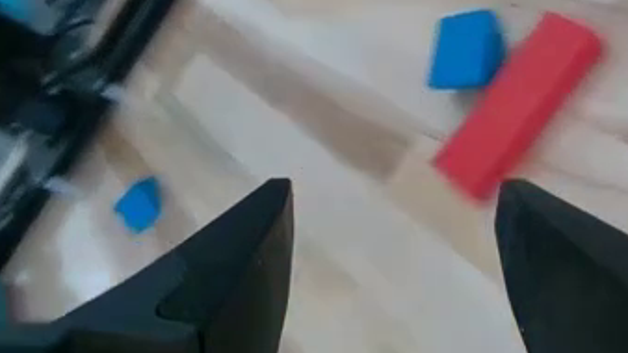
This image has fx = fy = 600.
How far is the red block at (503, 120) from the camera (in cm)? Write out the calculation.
Actual size ~ 8.9 cm
Endpoints: (455, 184), (579, 24)
Apparent size = sqrt((579 - 455)**2 + (184 - 24)**2) = 202 px
Depth = focal length * actual size / apparent size = 600 * 8.9 / 202 = 26.4 cm
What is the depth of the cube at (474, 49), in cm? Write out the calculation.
Actual size ~ 3.5 cm
Endpoints: (433, 49), (504, 49)
Apparent size = 504 - 433 = 71 px
Depth = focal length * actual size / apparent size = 600 * 3.5 / 71 = 29.6 cm
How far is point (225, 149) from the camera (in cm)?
43.2
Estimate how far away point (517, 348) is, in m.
0.235
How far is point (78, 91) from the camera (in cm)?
59.7
